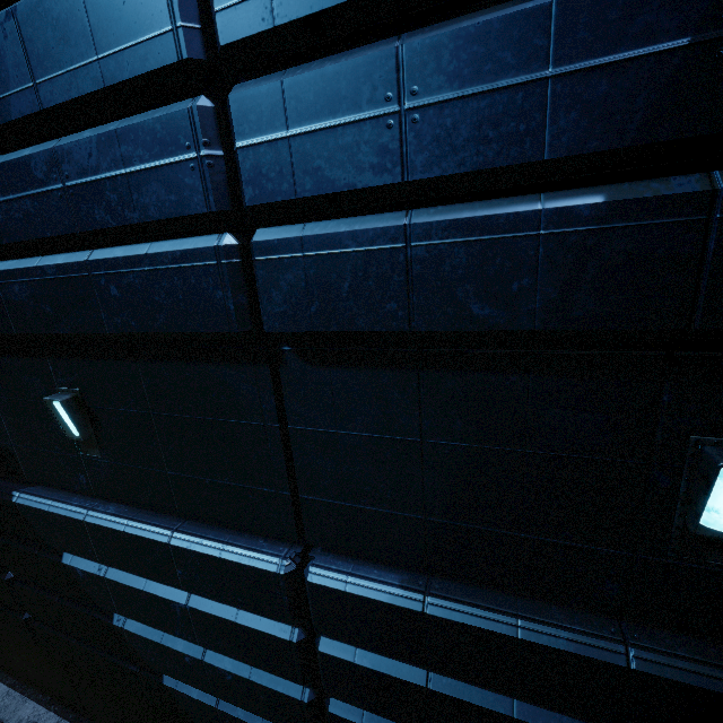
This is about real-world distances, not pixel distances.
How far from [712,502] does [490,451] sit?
51.3 inches

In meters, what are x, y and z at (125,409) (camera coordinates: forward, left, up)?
(4.09, 2.66, -0.54)

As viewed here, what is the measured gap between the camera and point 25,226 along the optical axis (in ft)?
11.3

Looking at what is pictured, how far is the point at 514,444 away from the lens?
104 inches

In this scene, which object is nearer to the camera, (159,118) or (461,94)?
(461,94)

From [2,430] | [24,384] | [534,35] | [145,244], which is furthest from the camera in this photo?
[2,430]

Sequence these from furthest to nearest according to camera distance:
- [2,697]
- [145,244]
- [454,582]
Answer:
[2,697]
[454,582]
[145,244]

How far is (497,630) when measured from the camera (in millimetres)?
2947

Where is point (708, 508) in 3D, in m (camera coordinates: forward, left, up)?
(2.27, -2.18, -0.92)

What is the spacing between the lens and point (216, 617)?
14.2 ft

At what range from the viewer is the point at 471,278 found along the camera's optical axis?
7.25 ft

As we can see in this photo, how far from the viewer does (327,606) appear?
11.7 feet

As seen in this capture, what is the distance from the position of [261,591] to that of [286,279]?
334 cm

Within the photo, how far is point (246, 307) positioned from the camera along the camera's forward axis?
115 inches

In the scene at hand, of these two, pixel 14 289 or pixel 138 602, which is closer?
pixel 14 289

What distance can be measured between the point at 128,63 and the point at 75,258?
1.74 metres

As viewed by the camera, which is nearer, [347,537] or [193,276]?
[193,276]

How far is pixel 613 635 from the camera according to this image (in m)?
2.76

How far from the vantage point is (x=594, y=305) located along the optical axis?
6.66 feet

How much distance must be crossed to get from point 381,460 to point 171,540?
2920mm

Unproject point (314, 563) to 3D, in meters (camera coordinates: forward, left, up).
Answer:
(3.65, 0.47, -2.04)

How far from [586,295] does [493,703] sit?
364 centimetres

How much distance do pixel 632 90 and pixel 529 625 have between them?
3606 millimetres
